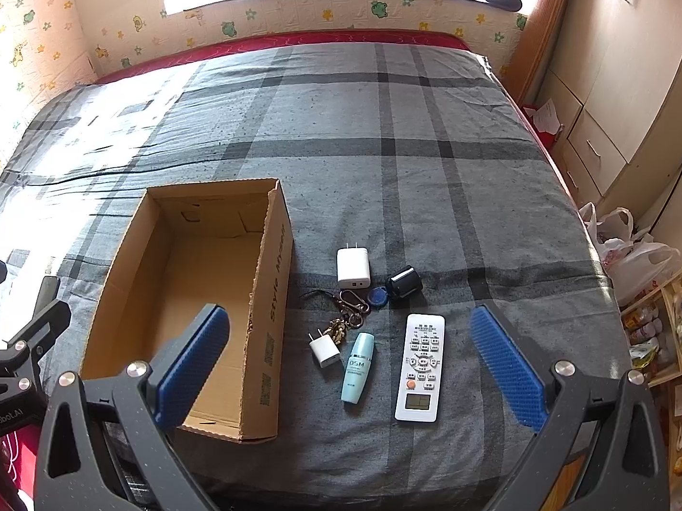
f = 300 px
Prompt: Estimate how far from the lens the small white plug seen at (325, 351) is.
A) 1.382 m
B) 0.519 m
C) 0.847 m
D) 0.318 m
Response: D

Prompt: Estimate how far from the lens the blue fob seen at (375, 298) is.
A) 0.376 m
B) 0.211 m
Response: A

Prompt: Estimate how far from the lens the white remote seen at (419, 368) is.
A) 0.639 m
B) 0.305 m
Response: B

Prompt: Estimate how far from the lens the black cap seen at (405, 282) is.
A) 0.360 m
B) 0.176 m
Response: A

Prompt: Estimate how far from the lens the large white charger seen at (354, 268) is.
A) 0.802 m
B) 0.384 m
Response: B

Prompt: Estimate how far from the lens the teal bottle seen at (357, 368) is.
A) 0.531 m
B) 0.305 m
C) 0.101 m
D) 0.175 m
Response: B

